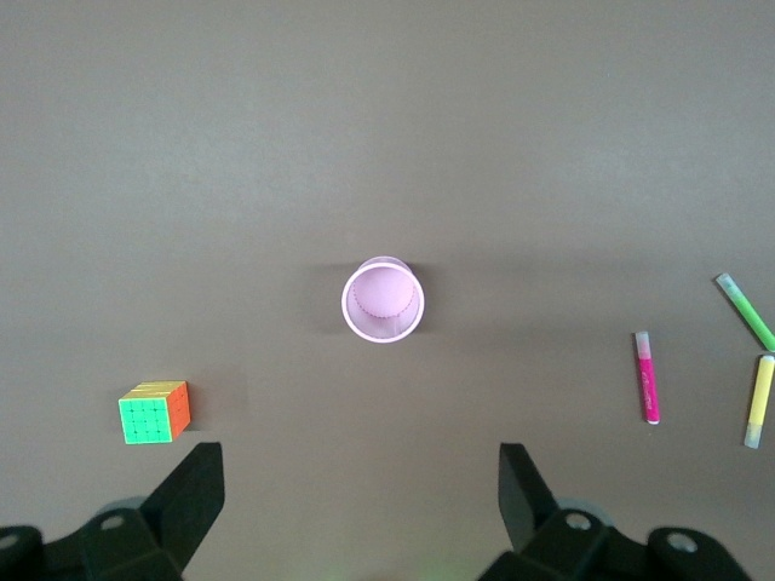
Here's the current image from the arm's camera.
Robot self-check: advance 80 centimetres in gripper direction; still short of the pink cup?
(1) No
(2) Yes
(1) No
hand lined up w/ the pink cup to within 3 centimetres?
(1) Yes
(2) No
(1) Yes
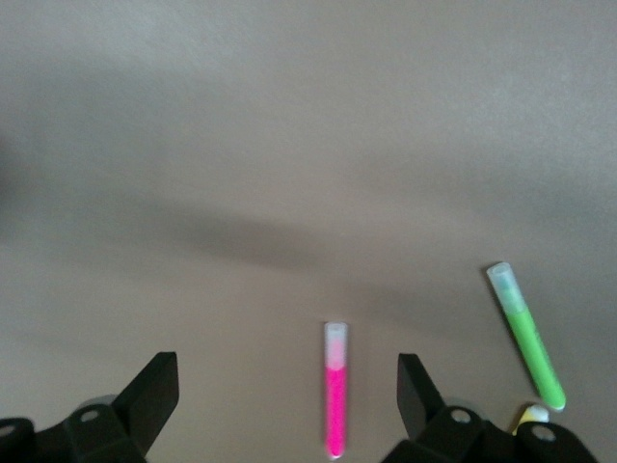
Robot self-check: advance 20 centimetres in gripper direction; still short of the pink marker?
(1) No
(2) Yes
(1) No
